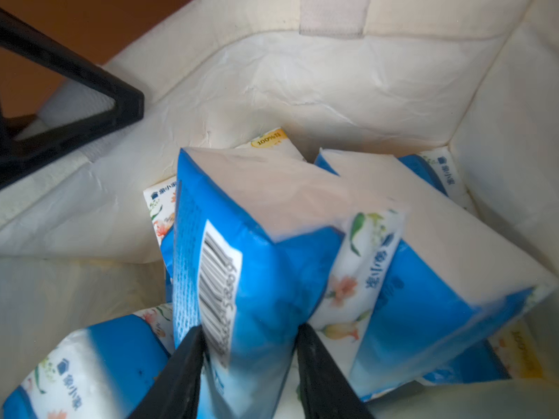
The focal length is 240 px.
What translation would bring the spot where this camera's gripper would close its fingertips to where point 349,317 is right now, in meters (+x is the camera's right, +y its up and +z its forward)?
(0.038, 0.009, 0.002)

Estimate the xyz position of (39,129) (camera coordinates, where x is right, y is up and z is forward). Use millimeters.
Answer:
(-108, 34, 92)

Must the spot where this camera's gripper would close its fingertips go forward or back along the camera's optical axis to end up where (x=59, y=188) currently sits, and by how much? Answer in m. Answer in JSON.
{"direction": "forward", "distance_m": 0.020}

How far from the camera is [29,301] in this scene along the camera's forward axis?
128 millimetres

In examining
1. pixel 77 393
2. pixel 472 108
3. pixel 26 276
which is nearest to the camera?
pixel 77 393

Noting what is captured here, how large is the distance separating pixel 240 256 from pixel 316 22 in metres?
0.130

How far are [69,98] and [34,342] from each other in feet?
0.453

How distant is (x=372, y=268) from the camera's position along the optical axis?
0.314 ft

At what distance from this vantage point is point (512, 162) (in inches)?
5.86

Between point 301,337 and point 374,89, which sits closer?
point 301,337

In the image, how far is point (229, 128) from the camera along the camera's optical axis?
0.594ft

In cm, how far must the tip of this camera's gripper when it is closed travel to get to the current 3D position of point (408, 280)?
7.0

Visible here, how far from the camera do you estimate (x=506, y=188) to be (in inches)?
6.26

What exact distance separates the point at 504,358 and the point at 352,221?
0.468 feet

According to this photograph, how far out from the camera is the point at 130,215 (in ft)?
0.574

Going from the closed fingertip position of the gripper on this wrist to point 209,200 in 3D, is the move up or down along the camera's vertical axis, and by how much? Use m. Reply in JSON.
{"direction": "up", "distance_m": 0.052}

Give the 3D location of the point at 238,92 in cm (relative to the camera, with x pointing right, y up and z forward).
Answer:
(-3.0, 7.7, 16.3)

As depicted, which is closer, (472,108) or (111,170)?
(111,170)

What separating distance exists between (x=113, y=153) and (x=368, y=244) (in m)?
0.144

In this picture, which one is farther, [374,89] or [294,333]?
[374,89]

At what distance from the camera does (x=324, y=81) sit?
159 millimetres

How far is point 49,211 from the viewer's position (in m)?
0.118

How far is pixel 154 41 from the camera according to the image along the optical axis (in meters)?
0.114

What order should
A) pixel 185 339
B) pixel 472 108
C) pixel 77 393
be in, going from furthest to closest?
pixel 472 108, pixel 77 393, pixel 185 339

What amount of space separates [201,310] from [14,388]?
0.451 feet

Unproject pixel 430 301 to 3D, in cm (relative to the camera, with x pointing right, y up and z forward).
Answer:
(5.9, -3.4, 10.4)

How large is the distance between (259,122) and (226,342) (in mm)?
157
